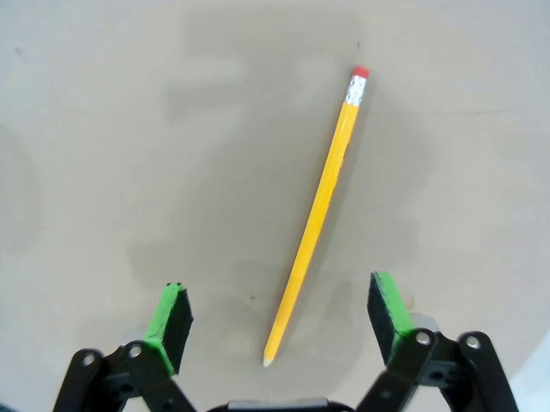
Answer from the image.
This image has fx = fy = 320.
Q1. What's the distance to the orange pencil-like pen near (319, 212) from the camera position in cm?
A1. 15.3

Q2. In this picture, how far from the camera is the spot at (493, 275) in cm?
A2. 19.1

Q3. Measure the straight-line distance from the spot at (228, 399) to the orange pencil-like pen near (319, 212). Use cm.
A3. 17.4

Q4. Given 40 cm, is the spot at (28, 371) nearer the camera than that?
A4. yep

Q5. For this image, determine the depth of the spot at (104, 77). Use cm.
A5. 12.0

Q6. So how far away from us is the spot at (104, 379) in this picture in cm?
A6. 7.9

